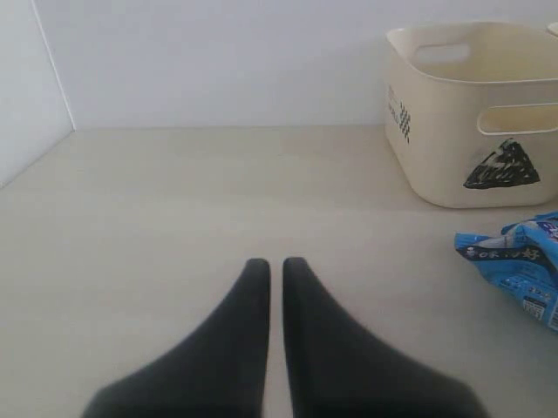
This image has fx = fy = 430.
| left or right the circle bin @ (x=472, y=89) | Right. |
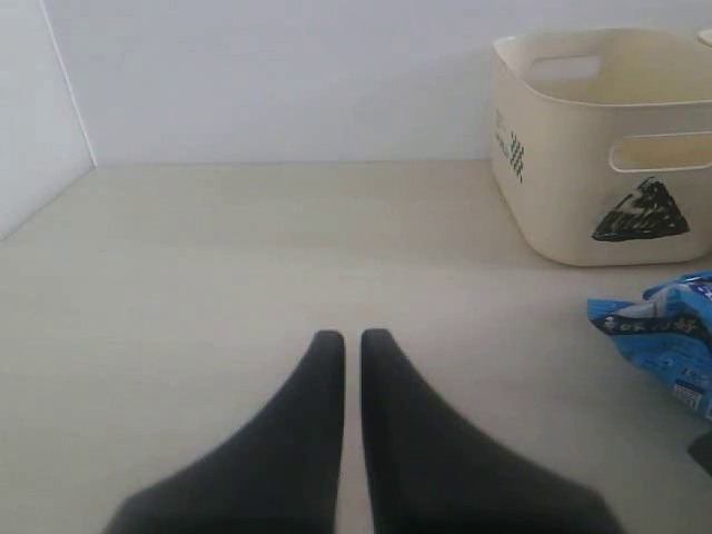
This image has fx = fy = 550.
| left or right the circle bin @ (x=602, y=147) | Right. |
